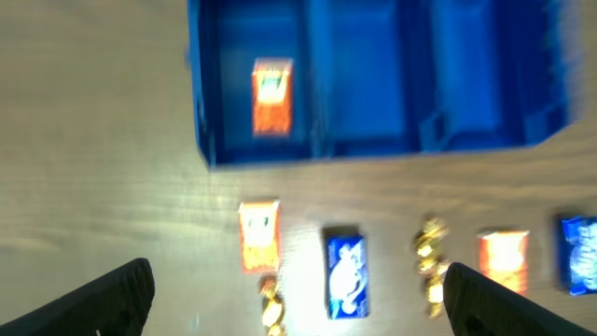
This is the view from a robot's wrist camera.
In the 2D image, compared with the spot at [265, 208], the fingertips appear lower.
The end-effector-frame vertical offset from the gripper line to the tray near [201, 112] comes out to 1.1 centimeters up.
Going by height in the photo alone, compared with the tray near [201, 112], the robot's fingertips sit lower.
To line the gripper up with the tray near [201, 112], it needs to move 7.8 centimeters left.
